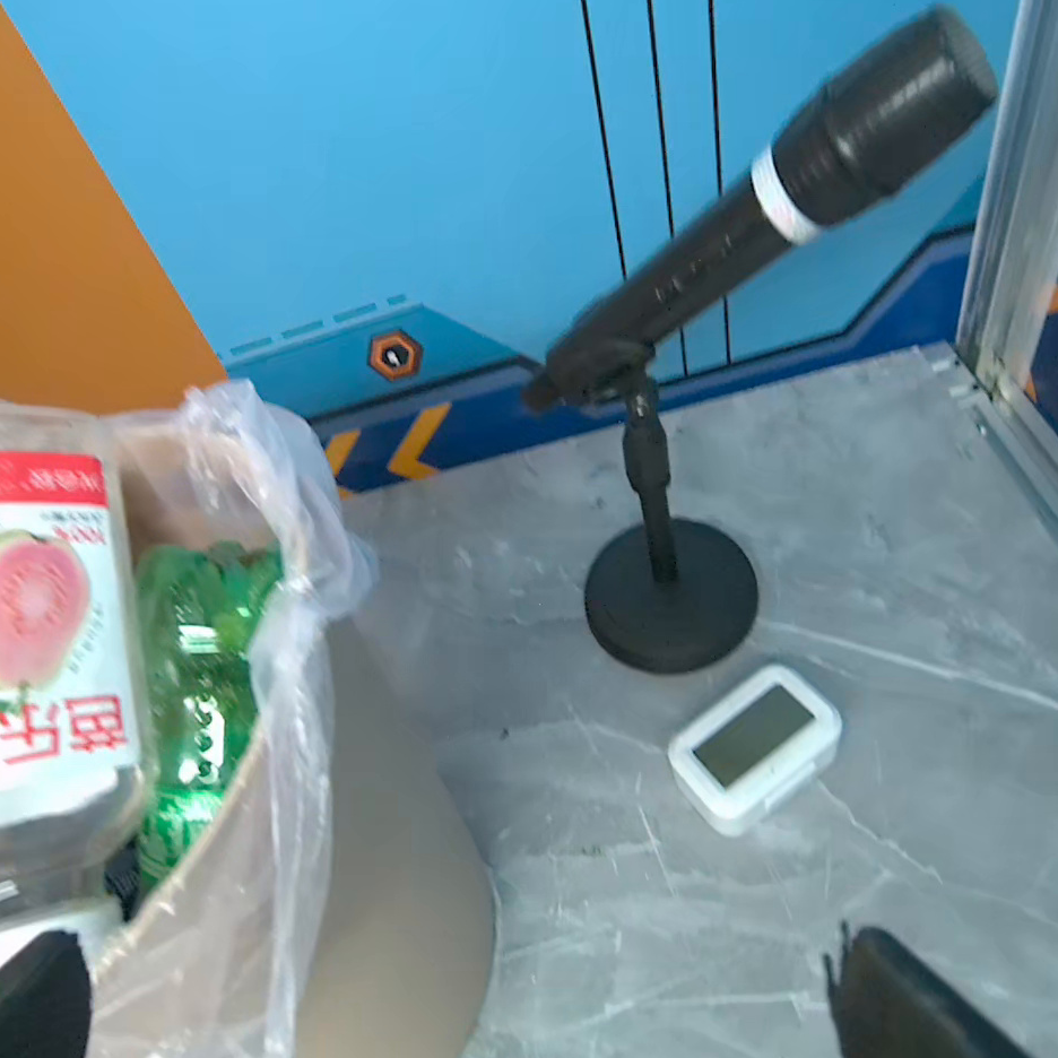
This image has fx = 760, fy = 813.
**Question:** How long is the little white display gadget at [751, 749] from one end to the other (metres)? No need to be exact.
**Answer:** Looks like 0.09 metres.

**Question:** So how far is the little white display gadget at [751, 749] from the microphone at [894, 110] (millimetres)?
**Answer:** About 295 millimetres apart.

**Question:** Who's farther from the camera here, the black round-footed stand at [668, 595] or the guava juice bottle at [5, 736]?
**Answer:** The black round-footed stand sits farther back.

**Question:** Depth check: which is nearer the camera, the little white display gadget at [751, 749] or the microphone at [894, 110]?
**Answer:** Going with the microphone.

